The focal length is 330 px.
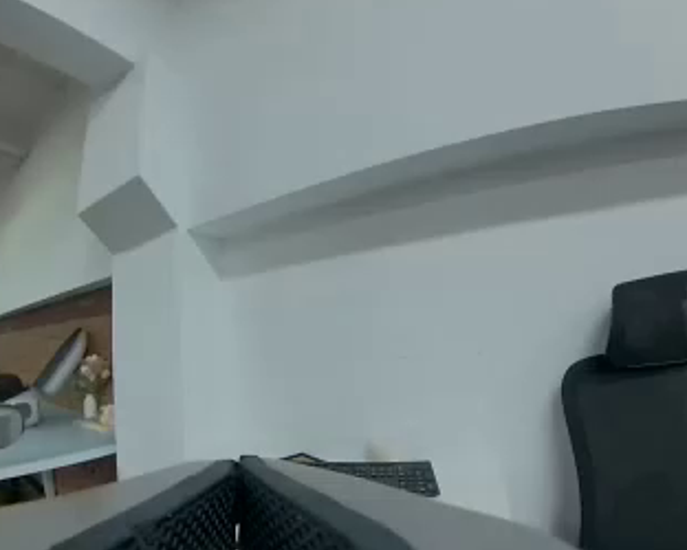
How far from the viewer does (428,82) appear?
750 mm

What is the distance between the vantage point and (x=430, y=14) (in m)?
0.76

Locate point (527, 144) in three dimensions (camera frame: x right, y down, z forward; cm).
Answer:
(43.1, -29.4, 74.9)

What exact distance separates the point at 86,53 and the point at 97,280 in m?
0.99

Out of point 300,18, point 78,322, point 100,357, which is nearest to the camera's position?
point 300,18

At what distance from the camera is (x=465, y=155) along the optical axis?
2.553 feet

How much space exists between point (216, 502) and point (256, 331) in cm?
98.9

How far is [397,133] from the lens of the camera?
76.8 cm

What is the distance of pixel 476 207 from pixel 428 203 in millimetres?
120

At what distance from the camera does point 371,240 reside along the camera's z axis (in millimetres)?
935

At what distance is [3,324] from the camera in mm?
2072

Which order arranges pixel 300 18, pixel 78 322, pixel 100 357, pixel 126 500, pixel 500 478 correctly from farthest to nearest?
pixel 78 322 > pixel 100 357 > pixel 300 18 > pixel 500 478 > pixel 126 500

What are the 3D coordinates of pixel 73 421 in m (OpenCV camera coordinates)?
(-1.290, 0.744, 1.195)

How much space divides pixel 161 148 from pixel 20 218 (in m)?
2.14

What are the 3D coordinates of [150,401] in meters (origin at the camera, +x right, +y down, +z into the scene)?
(-0.617, 0.427, 0.926)

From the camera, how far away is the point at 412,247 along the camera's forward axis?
0.89 metres

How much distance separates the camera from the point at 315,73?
0.86m

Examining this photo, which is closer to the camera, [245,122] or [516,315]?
[516,315]

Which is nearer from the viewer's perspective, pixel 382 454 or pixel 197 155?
pixel 382 454

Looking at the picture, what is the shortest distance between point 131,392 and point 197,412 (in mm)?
312

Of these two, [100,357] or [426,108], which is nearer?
[426,108]

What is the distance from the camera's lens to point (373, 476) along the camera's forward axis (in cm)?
71.5

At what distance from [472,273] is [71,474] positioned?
8.109 feet
